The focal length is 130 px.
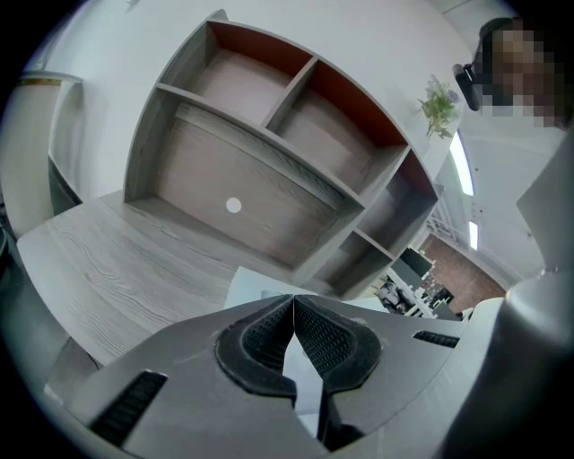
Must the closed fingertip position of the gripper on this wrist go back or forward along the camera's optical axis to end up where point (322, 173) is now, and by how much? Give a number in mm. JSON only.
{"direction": "forward", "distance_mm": 170}

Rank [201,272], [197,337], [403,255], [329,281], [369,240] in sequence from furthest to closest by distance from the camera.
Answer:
[403,255] → [329,281] → [369,240] → [201,272] → [197,337]

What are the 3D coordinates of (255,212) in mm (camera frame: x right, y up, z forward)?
(-112, 54, 434)

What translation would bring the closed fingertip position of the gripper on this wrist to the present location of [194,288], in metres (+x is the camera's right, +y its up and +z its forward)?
(-0.210, -0.072, 0.131)

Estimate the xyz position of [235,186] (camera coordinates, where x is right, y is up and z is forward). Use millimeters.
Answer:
(-166, 131, 392)

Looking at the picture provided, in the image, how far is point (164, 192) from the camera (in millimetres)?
364

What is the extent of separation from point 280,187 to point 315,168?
0.153 m

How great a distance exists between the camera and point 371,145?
36.7cm

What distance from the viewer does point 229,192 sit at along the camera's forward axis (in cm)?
39.7

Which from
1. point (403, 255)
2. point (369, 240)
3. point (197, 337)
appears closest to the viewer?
point (197, 337)

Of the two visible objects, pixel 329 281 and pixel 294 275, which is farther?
pixel 329 281

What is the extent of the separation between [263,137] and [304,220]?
0.284m

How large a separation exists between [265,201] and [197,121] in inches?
12.68

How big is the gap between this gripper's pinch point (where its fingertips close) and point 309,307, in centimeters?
2.4

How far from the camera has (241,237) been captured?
46.8 cm

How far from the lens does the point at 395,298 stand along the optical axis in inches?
101.99

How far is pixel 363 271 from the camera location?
50.7cm

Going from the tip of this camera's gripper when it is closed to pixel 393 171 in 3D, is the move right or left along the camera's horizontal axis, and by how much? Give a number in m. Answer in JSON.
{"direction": "right", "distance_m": 0.254}

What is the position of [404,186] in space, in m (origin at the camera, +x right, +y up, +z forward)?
(0.450, 0.167, 0.427)

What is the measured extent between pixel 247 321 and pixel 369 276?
0.543 metres

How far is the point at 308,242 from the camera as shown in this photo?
0.499m

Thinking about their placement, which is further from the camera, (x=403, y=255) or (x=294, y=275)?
(x=403, y=255)

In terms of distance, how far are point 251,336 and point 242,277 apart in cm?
24.1

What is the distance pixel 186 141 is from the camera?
31.1 centimetres

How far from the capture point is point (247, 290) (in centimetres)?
26.1

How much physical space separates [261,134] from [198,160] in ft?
0.764

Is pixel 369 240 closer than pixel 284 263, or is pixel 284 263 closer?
pixel 369 240
